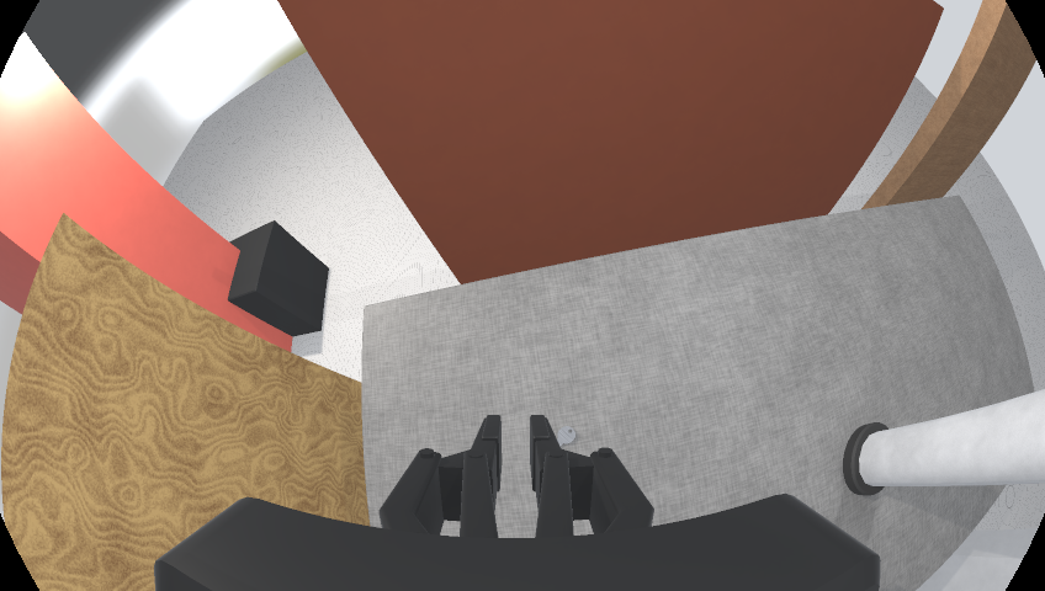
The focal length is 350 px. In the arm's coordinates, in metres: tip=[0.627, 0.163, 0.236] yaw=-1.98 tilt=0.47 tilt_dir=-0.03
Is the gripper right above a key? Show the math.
Key: pixel (566, 435)
Where the gripper would land: (556, 445)
Offset right in the image ≈ 0.011 m
Offset up in the image ≈ 0.010 m
Image right, in the arm's axes = (cos(yaw), sin(yaw)) = (cos(-1.98), sin(-1.98)) = (-0.398, -0.917)
Image up, in the arm's axes = (-sin(yaw), cos(yaw)) = (0.917, -0.398)
Move = offset right × image right + offset up × image up = 0.011 × (-0.398, -0.917) + 0.010 × (0.917, -0.398) = (0.005, -0.014) m
Target = tip + move = (0.627, 0.163) + (0.005, -0.014) = (0.632, 0.149) m
Distance to move = √(0.005² + (-0.014)²) = 0.015 m
Lined up (within 0.02 m)? 0.015 < 0.02, so yes
